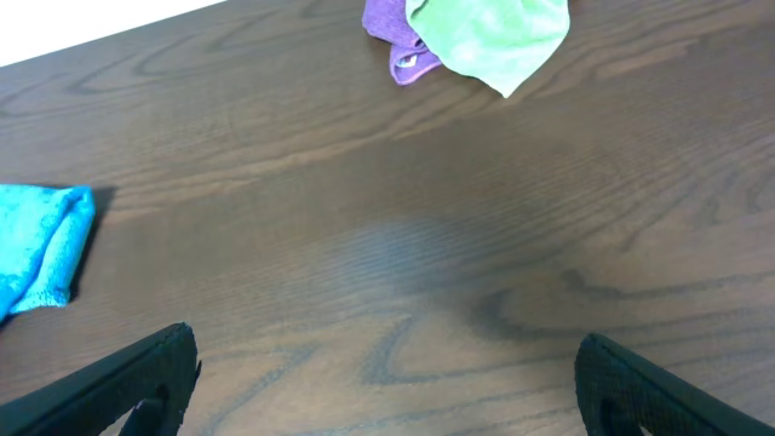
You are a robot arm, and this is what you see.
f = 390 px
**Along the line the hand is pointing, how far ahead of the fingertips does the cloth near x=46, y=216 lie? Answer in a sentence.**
It's 27.6cm.

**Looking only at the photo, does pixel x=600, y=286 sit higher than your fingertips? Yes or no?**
Yes.

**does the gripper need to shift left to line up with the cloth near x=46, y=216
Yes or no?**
Yes.

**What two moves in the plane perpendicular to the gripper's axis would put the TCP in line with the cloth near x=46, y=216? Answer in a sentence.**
It's 33.6cm left and 8.8cm down.

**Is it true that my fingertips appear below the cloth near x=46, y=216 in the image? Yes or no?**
Yes.

